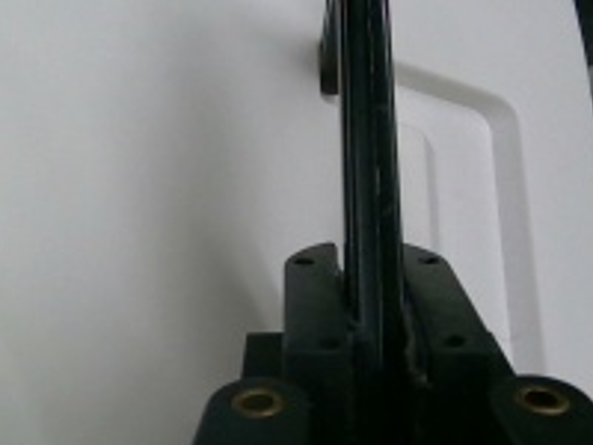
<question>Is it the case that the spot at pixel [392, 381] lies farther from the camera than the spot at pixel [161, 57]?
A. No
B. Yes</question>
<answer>A</answer>
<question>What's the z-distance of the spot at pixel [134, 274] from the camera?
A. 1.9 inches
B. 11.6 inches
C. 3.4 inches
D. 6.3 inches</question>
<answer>D</answer>
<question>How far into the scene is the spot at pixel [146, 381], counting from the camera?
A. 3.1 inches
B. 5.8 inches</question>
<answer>B</answer>
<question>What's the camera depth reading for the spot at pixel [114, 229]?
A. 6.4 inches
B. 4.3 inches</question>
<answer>A</answer>
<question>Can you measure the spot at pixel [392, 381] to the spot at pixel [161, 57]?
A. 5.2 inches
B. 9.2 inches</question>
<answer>A</answer>
